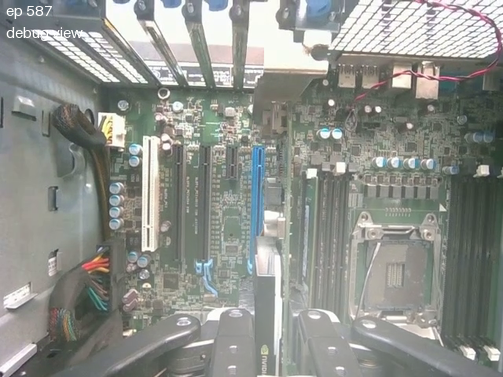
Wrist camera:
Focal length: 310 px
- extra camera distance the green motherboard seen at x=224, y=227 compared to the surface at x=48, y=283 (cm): 6.6
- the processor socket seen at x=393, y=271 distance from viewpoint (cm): 25.2
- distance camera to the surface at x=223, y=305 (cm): 24.5
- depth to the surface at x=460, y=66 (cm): 22.3
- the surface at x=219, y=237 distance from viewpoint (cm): 24.6
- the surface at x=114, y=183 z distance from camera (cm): 23.3
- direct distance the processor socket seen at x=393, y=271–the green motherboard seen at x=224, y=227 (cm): 14.2
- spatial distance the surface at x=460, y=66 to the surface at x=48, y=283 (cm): 31.2
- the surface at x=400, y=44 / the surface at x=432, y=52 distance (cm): 2.9
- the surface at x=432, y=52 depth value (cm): 20.3
